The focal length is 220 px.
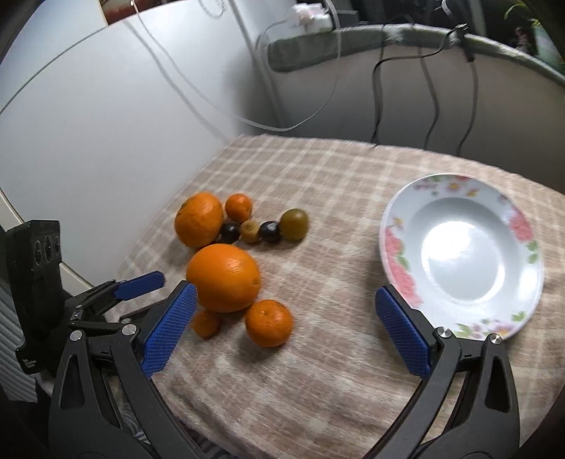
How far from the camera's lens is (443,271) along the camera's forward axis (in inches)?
6.08

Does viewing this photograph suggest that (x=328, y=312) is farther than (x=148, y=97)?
No

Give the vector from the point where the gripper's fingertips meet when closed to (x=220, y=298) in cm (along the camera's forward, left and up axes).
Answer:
(3.7, 5.4, -2.6)

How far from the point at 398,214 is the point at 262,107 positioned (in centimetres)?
49.7

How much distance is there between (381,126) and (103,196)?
57.6 cm

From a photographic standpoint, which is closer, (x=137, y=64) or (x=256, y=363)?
(x=256, y=363)

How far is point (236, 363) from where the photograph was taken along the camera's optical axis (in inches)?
6.35

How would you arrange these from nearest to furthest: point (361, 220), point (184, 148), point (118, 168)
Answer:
point (361, 220), point (118, 168), point (184, 148)

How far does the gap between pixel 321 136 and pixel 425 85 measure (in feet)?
0.999

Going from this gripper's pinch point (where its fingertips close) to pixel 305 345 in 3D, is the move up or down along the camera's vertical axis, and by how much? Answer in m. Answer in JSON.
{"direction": "down", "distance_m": 0.064}

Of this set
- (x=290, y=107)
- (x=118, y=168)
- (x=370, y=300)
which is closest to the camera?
(x=370, y=300)

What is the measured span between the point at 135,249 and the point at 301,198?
0.983 feet

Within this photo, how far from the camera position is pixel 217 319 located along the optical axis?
18.9 cm

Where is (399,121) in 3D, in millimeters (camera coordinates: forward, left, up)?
(383, -246, 216)

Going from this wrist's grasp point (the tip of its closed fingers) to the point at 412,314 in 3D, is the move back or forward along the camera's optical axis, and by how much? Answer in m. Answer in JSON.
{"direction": "back", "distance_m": 0.054}

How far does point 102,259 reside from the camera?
302 millimetres

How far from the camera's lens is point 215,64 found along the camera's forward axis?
38.2 centimetres

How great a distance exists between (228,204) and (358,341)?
216 mm

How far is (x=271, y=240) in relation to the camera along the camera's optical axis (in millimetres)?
243

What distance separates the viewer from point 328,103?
0.453m

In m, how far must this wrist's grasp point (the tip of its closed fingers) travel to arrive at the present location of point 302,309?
0.069

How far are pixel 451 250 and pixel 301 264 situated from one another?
0.155 meters

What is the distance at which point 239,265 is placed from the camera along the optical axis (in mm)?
176

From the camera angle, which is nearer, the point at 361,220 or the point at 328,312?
the point at 328,312

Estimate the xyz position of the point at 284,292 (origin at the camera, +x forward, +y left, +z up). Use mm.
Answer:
(199, 0, -66)

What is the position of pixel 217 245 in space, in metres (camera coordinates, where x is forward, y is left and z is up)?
(0.195, 0.062, -0.021)

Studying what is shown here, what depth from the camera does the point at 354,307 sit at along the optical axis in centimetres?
17.0
